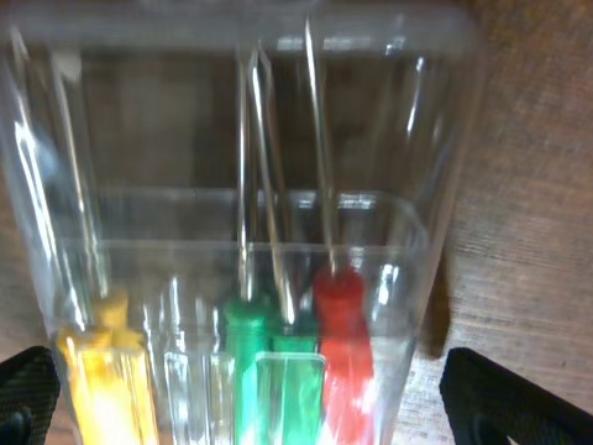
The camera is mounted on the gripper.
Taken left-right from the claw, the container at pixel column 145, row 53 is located 0.7 in to the left.
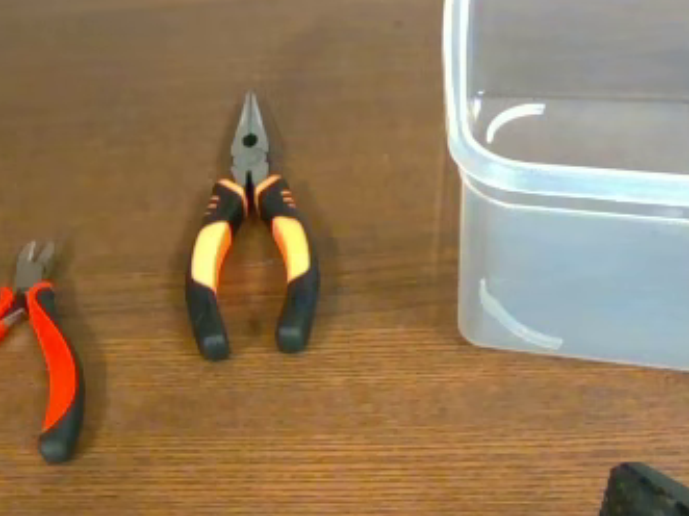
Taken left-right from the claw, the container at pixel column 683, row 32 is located 7.5 in to the right.
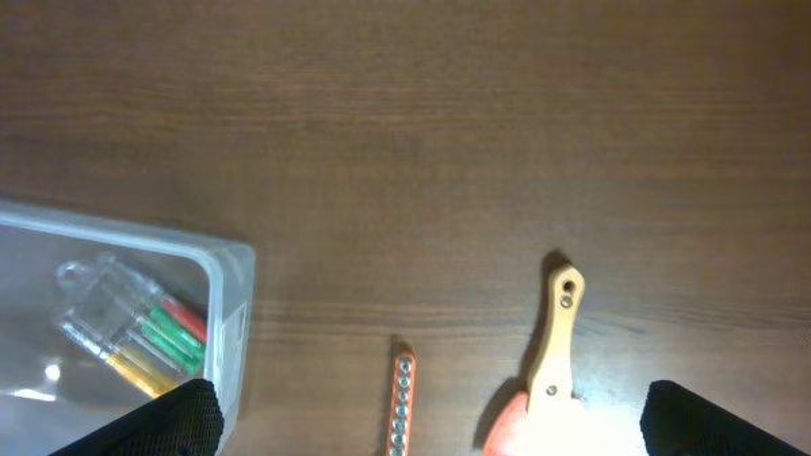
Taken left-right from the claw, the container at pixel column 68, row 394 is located 11.9 in to the left.
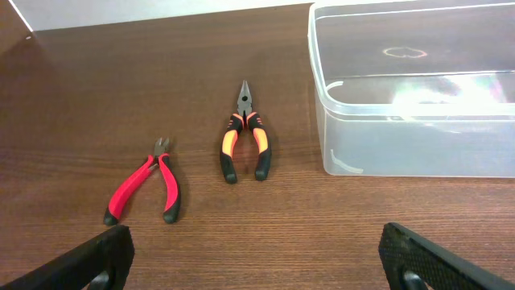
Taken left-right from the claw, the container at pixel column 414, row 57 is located 7.6 in to the right.
